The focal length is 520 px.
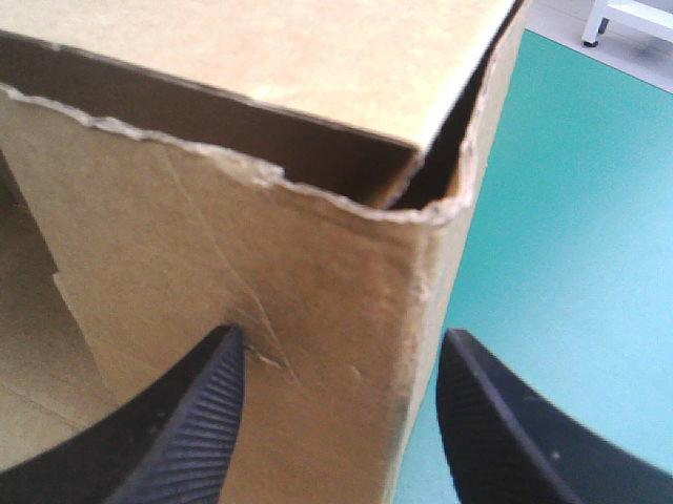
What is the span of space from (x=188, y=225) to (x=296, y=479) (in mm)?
95

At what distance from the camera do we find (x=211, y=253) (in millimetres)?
108

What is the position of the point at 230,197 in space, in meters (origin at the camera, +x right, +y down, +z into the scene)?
(-0.019, -0.005, 0.096)

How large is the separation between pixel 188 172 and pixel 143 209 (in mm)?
20

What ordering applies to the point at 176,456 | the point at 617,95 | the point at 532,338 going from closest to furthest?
the point at 176,456 → the point at 532,338 → the point at 617,95

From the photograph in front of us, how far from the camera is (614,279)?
0.978 feet

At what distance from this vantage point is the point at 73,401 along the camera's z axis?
0.833 ft

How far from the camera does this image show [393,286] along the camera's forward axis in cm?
9.0

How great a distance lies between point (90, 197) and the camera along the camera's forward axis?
11.7cm

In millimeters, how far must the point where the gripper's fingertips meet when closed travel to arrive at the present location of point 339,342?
18

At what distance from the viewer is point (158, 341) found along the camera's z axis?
14.7 centimetres

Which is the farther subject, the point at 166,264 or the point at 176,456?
the point at 166,264

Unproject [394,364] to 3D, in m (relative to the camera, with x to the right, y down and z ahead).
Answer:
(0.012, 0.027, 0.104)

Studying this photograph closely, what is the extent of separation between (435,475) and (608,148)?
0.26 metres

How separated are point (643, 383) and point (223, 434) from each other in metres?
0.24

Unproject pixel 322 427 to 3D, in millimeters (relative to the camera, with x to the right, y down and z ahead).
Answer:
(-3, 50, 131)

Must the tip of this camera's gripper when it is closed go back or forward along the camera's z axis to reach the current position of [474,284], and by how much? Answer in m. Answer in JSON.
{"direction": "forward", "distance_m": 0.173}

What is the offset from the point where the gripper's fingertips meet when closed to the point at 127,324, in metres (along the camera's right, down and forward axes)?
(-0.061, -0.004, 0.027)

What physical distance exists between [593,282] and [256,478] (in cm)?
21.8

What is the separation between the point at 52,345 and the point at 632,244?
33.2 cm

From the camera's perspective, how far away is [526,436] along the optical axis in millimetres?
77

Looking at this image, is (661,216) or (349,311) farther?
(661,216)

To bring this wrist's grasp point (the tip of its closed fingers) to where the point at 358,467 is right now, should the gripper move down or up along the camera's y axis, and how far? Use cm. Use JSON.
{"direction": "down", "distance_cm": 3.0}

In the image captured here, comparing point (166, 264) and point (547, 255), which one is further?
point (547, 255)

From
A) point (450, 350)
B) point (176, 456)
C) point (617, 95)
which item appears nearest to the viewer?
point (176, 456)

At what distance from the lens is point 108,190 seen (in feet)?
0.37

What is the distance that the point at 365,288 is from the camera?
0.09 m
